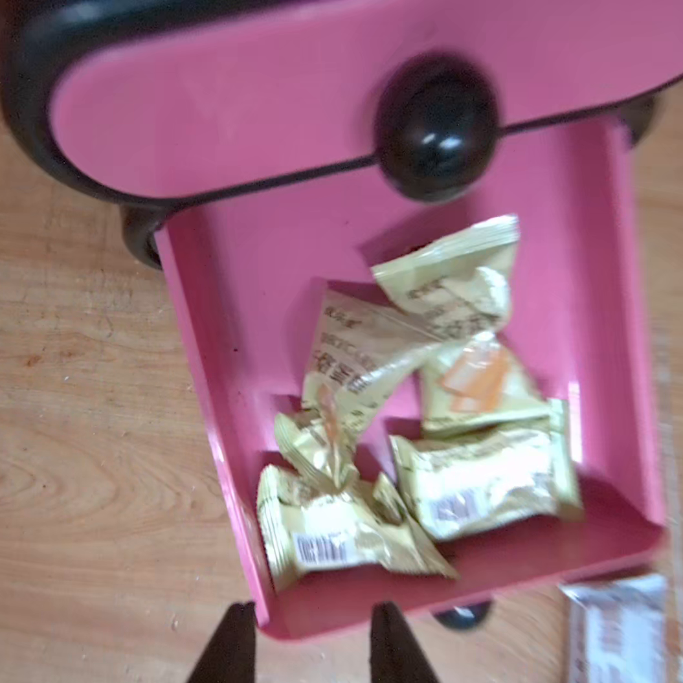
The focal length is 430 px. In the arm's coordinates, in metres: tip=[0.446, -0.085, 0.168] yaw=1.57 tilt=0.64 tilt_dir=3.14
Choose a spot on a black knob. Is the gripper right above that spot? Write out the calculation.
Black knob: at (436, 131)
Going straight down, the gripper lands at: (306, 541)
Offset right in the picture ~ 0.032 m
Offset up in the picture ~ 0.105 m
Picture right, in the arm's axes = (cos(yaw), sin(yaw)) = (cos(1.57), sin(1.57)) = (0.001, 1.000)
Picture up, in the arm's axes = (-sin(yaw), cos(yaw)) = (-1.000, 0.001)
Move = offset right * picture right + offset up * picture up = 0.032 * (0.001, 1.000) + 0.105 * (-1.000, 0.001) = (-0.105, 0.032) m
Goal = tip + move = (0.446, -0.085) + (-0.105, 0.032) = (0.341, -0.053) m
Distance to move = sqrt((-0.105)**2 + 0.032**2) = 0.110 m
Lined up (within 0.02 m)? 0.110 >= 0.02, so no
